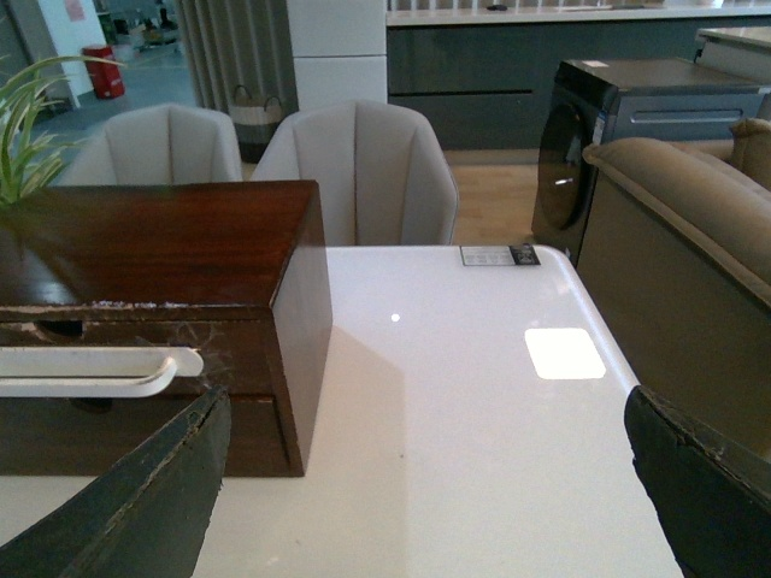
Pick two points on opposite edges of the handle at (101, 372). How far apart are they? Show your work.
True span ≈ 4.0 cm
Opposite edges: (101, 347), (101, 397)
Span in pixels = 397 - 347 = 50 px
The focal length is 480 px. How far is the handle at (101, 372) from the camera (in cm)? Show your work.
Depth = focal length · true span / span in pixels = 480 · 4.0 / 50 = 38.4 cm
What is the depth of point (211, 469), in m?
0.089
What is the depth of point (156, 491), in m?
0.072
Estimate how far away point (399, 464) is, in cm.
50.0
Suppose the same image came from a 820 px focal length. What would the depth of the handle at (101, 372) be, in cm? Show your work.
Depth = focal length · true span / span in pixels = 820 · 4.0 / 50 = 65.6 cm
